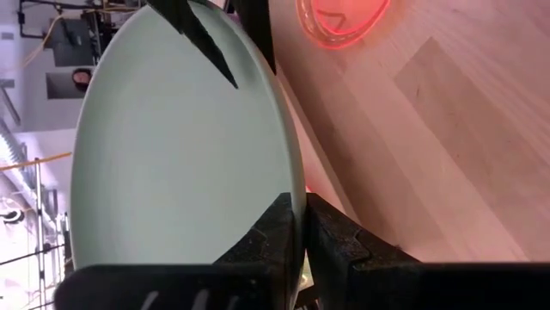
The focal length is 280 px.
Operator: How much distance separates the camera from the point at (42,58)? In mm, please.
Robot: 3205 mm.
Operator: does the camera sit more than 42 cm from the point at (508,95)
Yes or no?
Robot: No.
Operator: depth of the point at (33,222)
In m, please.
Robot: 2.744 m.
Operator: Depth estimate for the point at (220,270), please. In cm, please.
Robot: 3.5 cm.
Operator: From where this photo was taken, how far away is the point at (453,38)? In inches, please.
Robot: 8.6 in.
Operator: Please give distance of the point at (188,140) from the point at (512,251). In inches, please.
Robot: 9.5 in.
